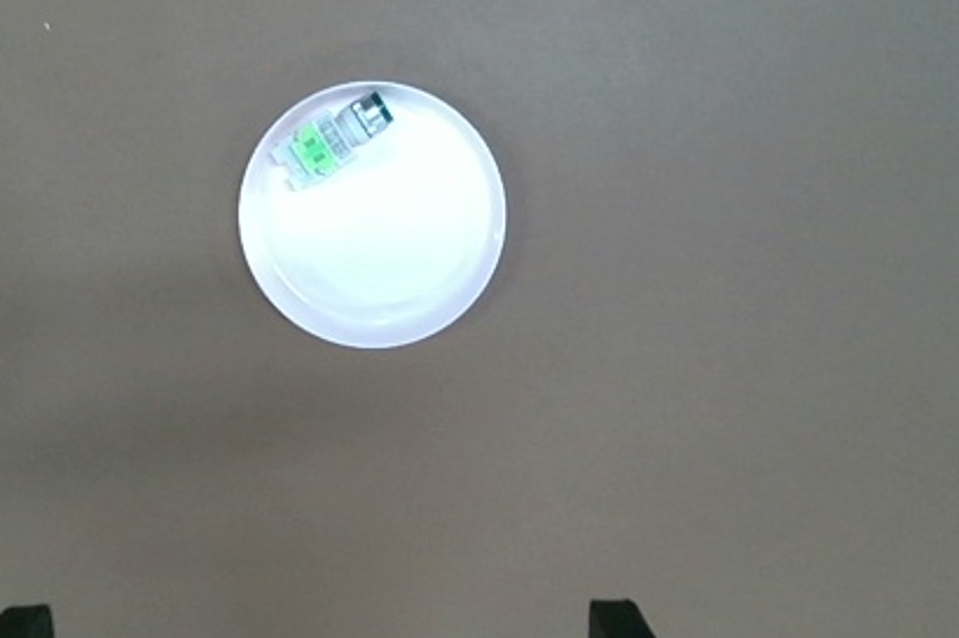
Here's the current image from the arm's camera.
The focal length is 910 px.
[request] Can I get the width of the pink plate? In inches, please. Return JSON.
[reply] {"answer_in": 7.3}
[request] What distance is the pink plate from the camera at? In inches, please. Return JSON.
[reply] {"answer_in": 25.3}
